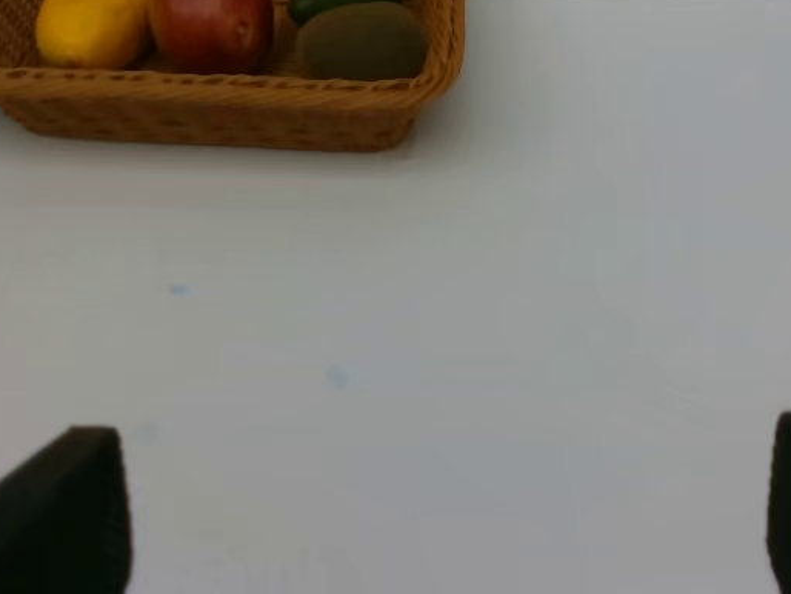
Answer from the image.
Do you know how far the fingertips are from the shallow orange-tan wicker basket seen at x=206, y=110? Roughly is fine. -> Roughly 42 centimeters.
